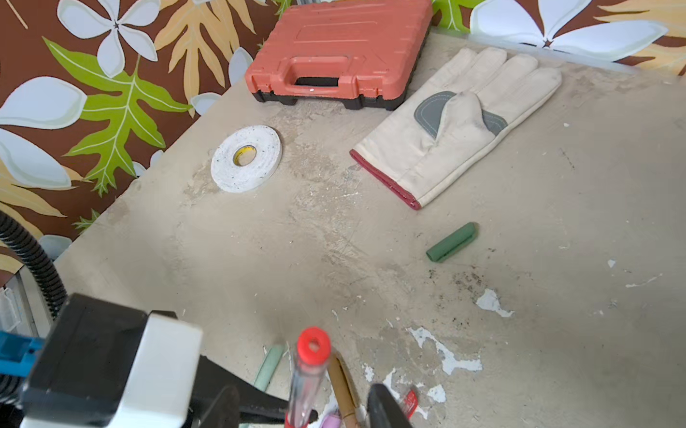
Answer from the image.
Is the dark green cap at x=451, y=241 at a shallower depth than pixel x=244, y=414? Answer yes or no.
no
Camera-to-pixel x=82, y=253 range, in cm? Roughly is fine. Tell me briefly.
Close to 49 centimetres.
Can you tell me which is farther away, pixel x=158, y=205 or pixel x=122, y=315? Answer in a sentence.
Pixel x=158, y=205 is further.
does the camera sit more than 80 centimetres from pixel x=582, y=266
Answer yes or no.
no
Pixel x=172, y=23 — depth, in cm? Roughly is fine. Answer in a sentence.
Its depth is about 54 centimetres.
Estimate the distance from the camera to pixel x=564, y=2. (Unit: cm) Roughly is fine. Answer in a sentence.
Its depth is about 47 centimetres.
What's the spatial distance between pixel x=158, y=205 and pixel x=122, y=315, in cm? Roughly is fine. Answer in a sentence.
That's roughly 47 centimetres.
